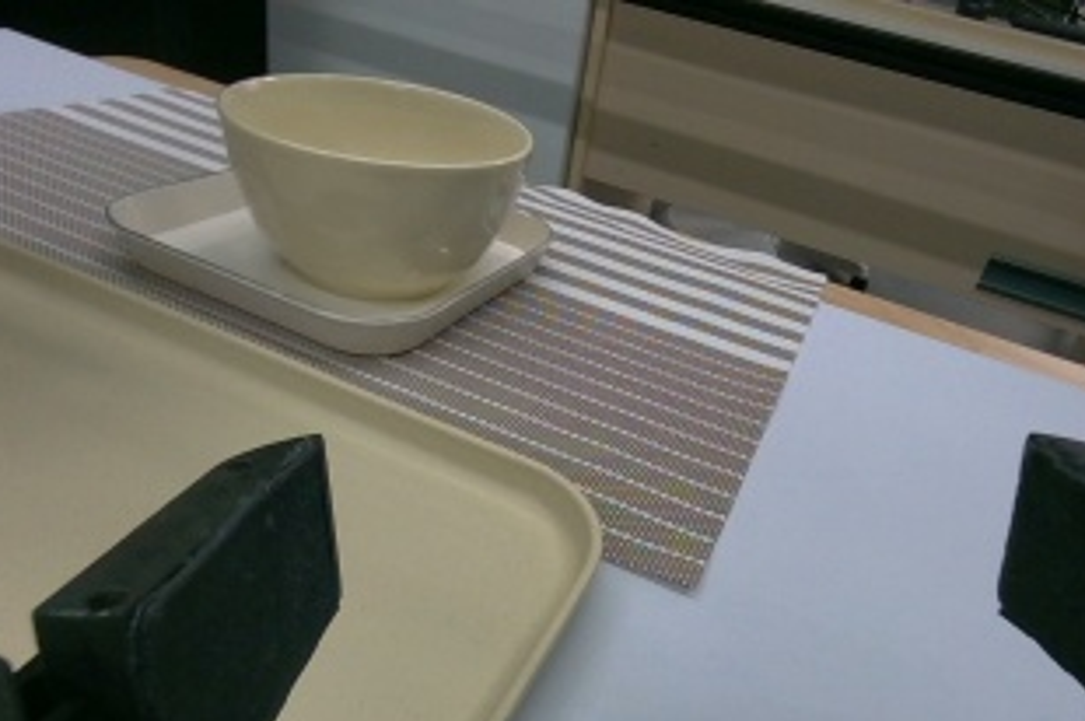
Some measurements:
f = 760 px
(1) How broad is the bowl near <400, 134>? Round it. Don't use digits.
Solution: Ten centimetres.
